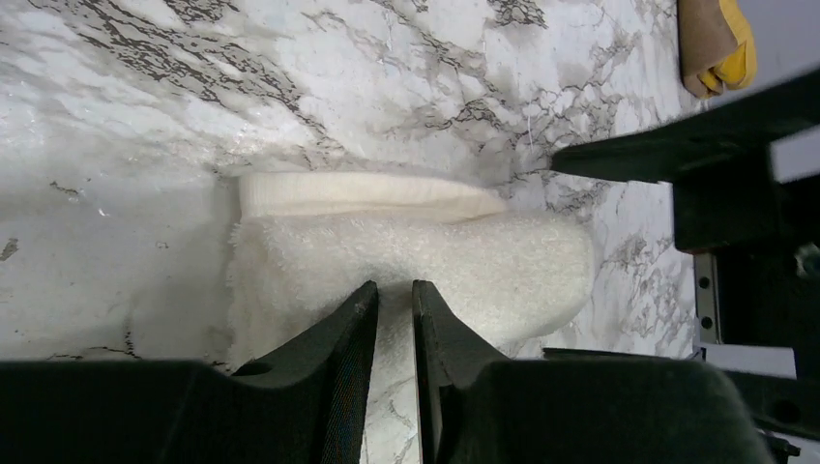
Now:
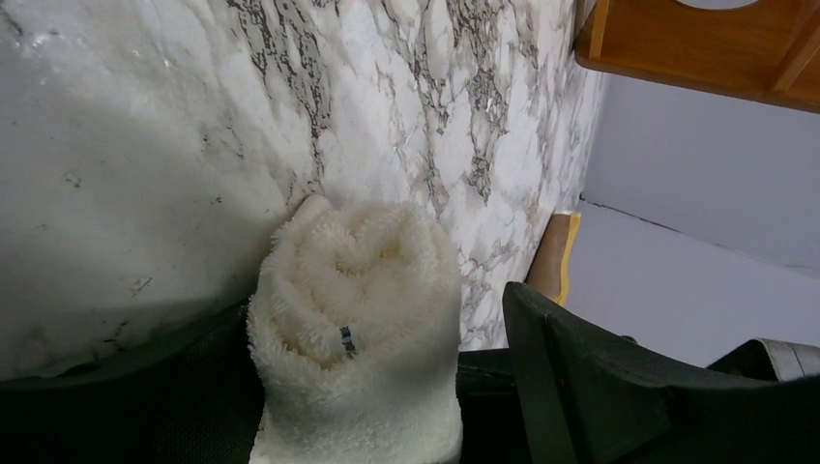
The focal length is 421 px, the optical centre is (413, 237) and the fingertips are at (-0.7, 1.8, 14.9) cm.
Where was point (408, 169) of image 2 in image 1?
[411, 66]
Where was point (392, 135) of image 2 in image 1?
[368, 53]
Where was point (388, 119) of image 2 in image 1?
[353, 44]
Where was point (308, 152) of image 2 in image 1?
[299, 123]
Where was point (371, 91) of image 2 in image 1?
[317, 37]
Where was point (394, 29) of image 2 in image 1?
out of view
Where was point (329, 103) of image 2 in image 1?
[286, 78]
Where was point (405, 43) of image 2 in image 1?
out of view
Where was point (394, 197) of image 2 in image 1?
[414, 99]
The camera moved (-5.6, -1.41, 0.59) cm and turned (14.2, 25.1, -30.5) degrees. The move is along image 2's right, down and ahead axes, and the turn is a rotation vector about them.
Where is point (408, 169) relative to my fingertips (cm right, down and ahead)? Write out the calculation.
Match in image 1: (411, 66)
Lens distortion: small
Without the rotation = (411, 66) rotated by (-14.2, -25.1, 30.5) degrees = (293, 143)
Shift in x = 293 - 408 = -115 px
Pixels from centre = 293 - 413 = -120 px
Depth = (focal length · move right - pixels from centre · move ahead) / shift = (421 · (-5.6) - (-120) · 0.59) / (-115) = (-2357.6 - (-70.8)) / (-115) = -2286.8 / (-115) = 19.9 cm
Right of the camera = (x - centre x) · depth / focal length = (408 - 413) · 19.9 / 421 = -0.2 cm
Down from the camera = (y - centre y) · depth / focal length = (169 - 237) · 19.9 / 421 = -3.2 cm
From the fingertips = (right, down, depth) - fingertips = (-0.2, -3.2, 19.9) - (-0.7, 1.8, 14.9) = (0.5, -5.0, 5.0) cm
Is that point where the fingertips would close? no
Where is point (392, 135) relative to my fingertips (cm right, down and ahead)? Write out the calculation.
Match in image 1: (368, 53)
Lens distortion: small
Without the rotation = (368, 53) rotated by (-14.2, -25.1, 30.5) degrees = (262, 106)
Shift in x = 262 - 392 = -130 px
Pixels from centre = 262 - 413 = -151 px
Depth = (focal length · move right - pixels from centre · move ahead) / shift = (421 · (-5.6) - (-151) · 0.59) / (-130) = (-2357.6 - (-89.09)) / (-130) = -2268.51 / (-130) = 17.5 cm
Right of the camera = (x - centre x) · depth / focal length = (392 - 413) · 17.5 / 421 = -0.9 cm
Down from the camera = (y - centre y) · depth / focal length = (135 - 237) · 17.5 / 421 = -4.2 cm
From the fingertips = (right, down, depth) - fingertips = (-0.9, -4.2, 17.5) - (-0.7, 1.8, 14.9) = (-0.2, -6.0, 2.6) cm
Is that point where the fingertips would close? no
